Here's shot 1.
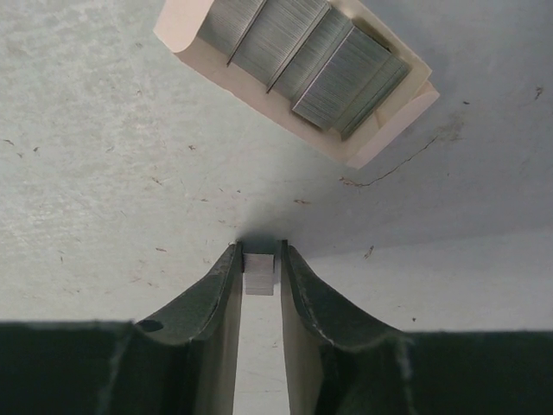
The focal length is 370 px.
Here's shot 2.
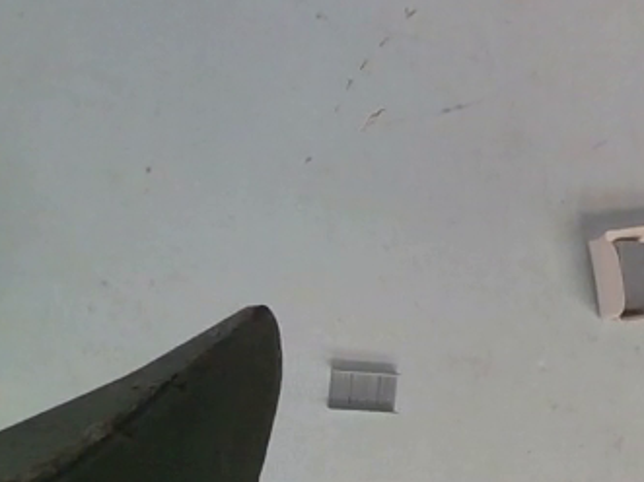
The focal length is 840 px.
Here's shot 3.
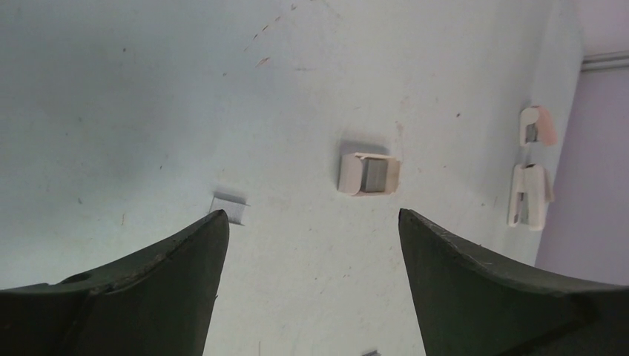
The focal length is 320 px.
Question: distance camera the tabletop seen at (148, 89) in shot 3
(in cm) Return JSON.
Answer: {"estimate_cm": 15.5}

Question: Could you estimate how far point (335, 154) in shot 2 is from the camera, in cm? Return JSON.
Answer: {"estimate_cm": 29.0}

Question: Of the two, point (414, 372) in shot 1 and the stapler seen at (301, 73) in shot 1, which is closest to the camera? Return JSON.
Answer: {"estimate": "point (414, 372) in shot 1"}

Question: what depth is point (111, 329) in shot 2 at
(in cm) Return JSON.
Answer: {"estimate_cm": 27.0}

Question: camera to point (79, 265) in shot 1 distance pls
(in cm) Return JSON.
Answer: {"estimate_cm": 16.1}

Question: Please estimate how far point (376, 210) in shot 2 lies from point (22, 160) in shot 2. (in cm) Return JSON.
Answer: {"estimate_cm": 10.7}

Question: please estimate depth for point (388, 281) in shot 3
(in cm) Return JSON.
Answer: {"estimate_cm": 31.7}

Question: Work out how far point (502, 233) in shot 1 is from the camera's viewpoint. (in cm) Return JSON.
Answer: {"estimate_cm": 13.9}

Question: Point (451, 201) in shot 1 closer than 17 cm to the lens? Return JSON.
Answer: {"estimate": true}

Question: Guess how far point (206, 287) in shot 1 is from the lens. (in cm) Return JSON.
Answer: {"estimate_cm": 9.6}

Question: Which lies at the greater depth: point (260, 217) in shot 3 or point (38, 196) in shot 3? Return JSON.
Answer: {"estimate": "point (260, 217) in shot 3"}

